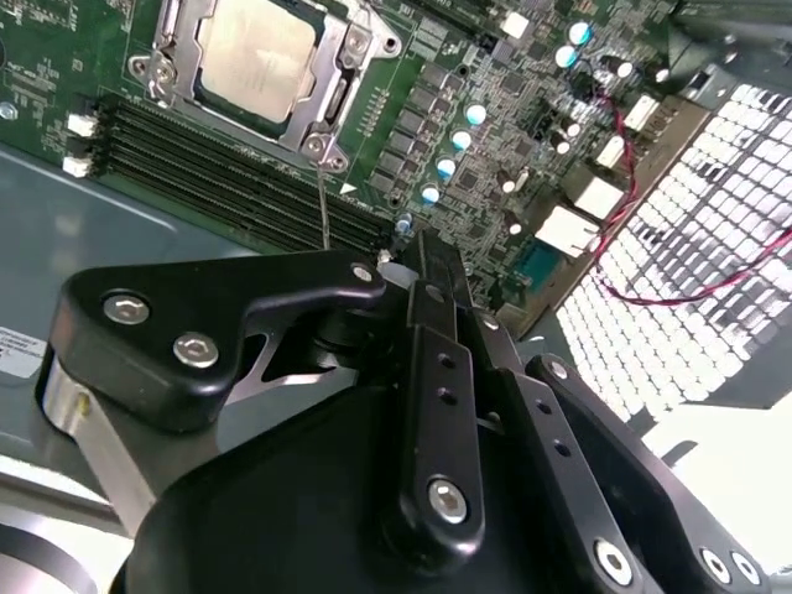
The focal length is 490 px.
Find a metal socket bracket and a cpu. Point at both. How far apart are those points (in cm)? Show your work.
Metal socket bracket: at (332, 124), depth ≈ 21.7 cm
Cpu: at (255, 56), depth ≈ 19.9 cm
Gap in the image plane ≈ 3.7 cm
Depth gap = 21.7 - 19.9 = 1.8 cm
Straight-line distance = √(gap in the image plane² + depth gap²) = √(3.7² + 1.8²) = 4.1 cm
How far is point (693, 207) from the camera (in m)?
0.167
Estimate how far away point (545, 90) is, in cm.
20.9
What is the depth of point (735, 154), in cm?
15.8
